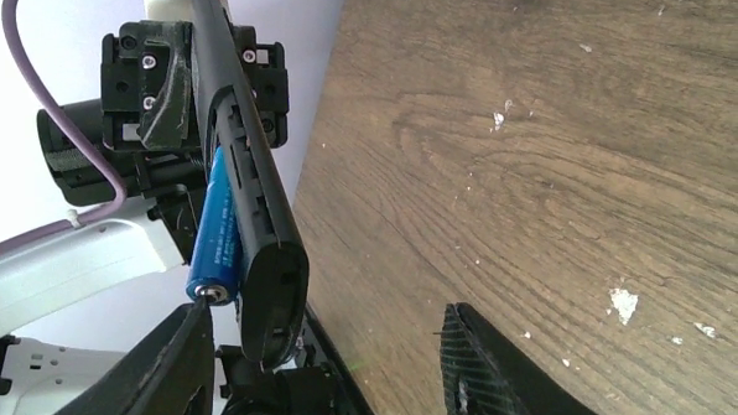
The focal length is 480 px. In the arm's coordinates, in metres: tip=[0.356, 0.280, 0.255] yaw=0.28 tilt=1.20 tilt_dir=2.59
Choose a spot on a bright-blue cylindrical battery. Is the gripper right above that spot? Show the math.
Bright-blue cylindrical battery: at (213, 278)
Going straight down, the gripper lands at: (347, 331)
Gap right in the picture: about -0.008 m
Gap up in the picture: about 0.011 m
Picture right, in the arm's axes = (cos(yaw), sin(yaw)) = (cos(0.28), sin(0.28)) = (0.961, 0.276)
Picture up, in the arm's axes = (-sin(yaw), cos(yaw)) = (-0.276, 0.961)
Move = gap right * picture right + gap up * picture up = -0.008 * (0.961, 0.276) + 0.011 * (-0.276, 0.961) = (-0.011, 0.008) m
New position = tip + move = (0.356, 0.280) + (-0.011, 0.008) = (0.345, 0.288) m
Length of the move = sqrt((-0.011)^2 + 0.008^2) = 0.014 m
Lined up (within 0.02 m)? 0.014 < 0.02, so yes
